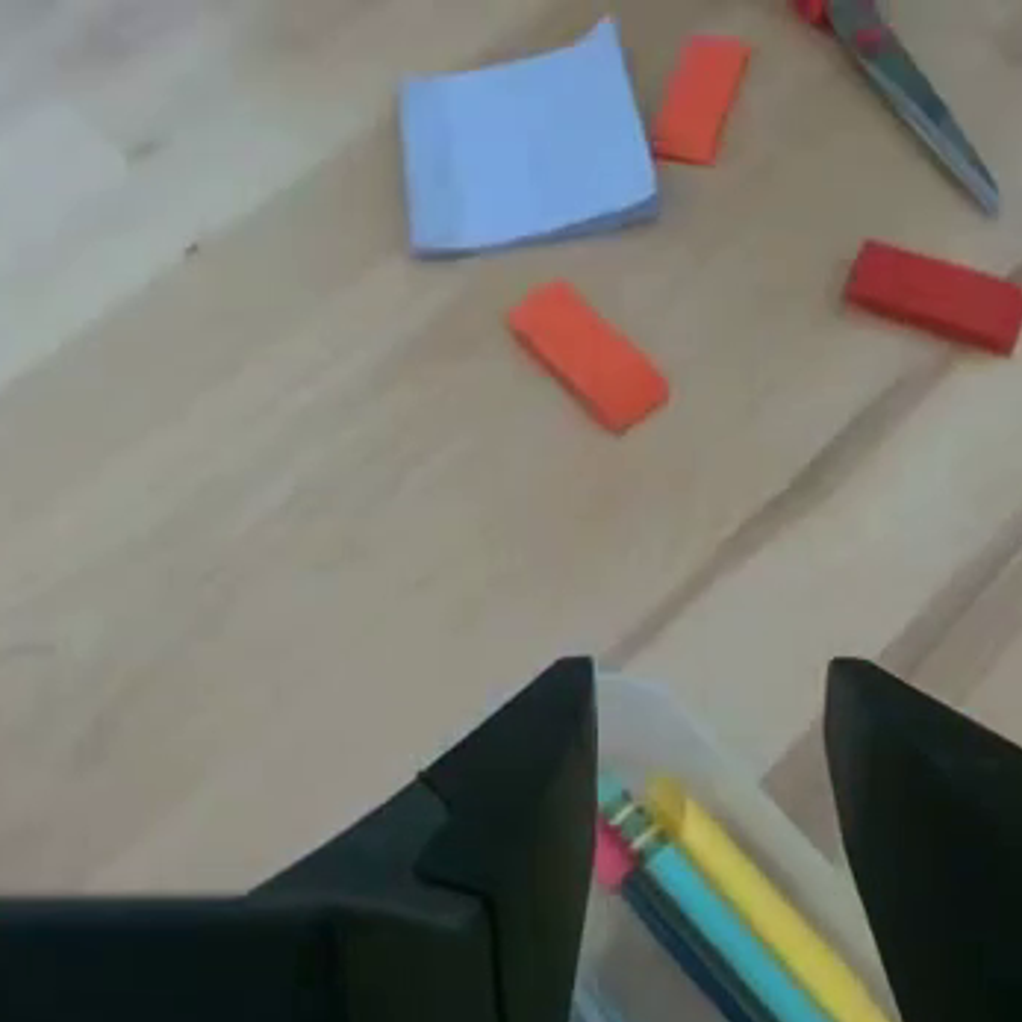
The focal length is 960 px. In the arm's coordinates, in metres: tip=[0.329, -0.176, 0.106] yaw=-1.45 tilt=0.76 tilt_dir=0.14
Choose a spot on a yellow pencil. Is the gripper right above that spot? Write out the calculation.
Yellow pencil: pixel (684, 820)
Spot straight below the gripper: (690, 820)
Offset right in the picture ≈ -0.001 m
Offset up in the picture ≈ 0.000 m
Picture right, in the arm's axes = (cos(yaw), sin(yaw)) = (cos(-1.45), sin(-1.45)) = (0.121, -0.993)
Picture up, in the arm's axes = (-sin(yaw), cos(yaw)) = (0.993, 0.121)
Move = offset right × picture right + offset up × picture up = -0.001 × (0.121, -0.993) + 0.000 × (0.993, 0.121) = (0.000, 0.001) m
Target = tip + move = (0.329, -0.176) + (0.000, 0.001) = (0.329, -0.175) m
Distance to move = √(0.000² + 0.001²) = 0.001 m
Lined up (within 0.02 m)? 0.001 < 0.02, so yes
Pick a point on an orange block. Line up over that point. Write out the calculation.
Orange block: pixel (584, 351)
Spot straight below the gripper: (690, 820)
Offset right in the picture ≈ -0.025 m
Offset up in the picture ≈ 0.127 m
Picture right, in the arm's axes = (cos(yaw), sin(yaw)) = (cos(-1.45), sin(-1.45)) = (0.121, -0.993)
Picture up, in the arm's axes = (-sin(yaw), cos(yaw)) = (0.993, 0.121)
Move = offset right × picture right + offset up × picture up = -0.025 × (0.121, -0.993) + 0.127 × (0.993, 0.121) = (0.123, 0.040) m
Target = tip + move = (0.329, -0.176) + (0.123, 0.040) = (0.452, -0.136) m
Distance to move = √(0.123² + 0.040²) = 0.129 m
Already lined up (within 0.02 m)? 0.129 ≥ 0.02, so no
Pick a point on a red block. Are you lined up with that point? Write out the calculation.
Red block: pixel (911, 290)
Spot straight below the gripper: (690, 820)
Offset right in the picture ≈ 0.067 m
Offset up in the picture ≈ 0.144 m
Picture right, in the arm's axes = (cos(yaw), sin(yaw)) = (cos(-1.45), sin(-1.45)) = (0.121, -0.993)
Picture up, in the arm's axes = (-sin(yaw), cos(yaw)) = (0.993, 0.121)
Move = offset right × picture right + offset up × picture up = 0.067 × (0.121, -0.993) + 0.144 × (0.993, 0.121) = (0.151, -0.049) m
Target = tip + move = (0.329, -0.176) + (0.151, -0.049) = (0.480, -0.225) m
Distance to move = √(0.151² + (-0.049)²) = 0.159 m
Lined up (within 0.02 m)? 0.159 ≥ 0.02, so no
